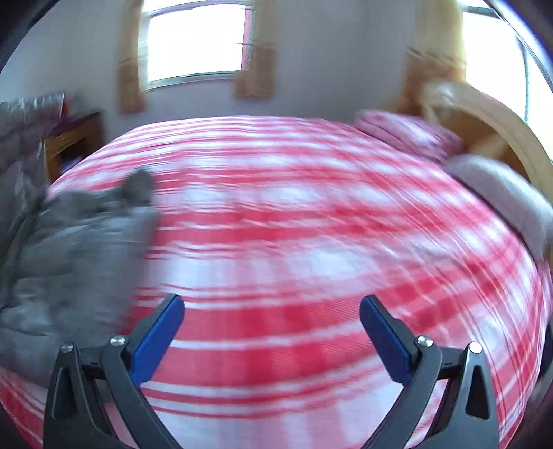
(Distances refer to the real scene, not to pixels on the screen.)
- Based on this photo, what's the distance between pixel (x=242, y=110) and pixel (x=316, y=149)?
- ~167.6 cm
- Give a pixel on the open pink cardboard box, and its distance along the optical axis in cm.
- I can't tell, because I don't see any open pink cardboard box.
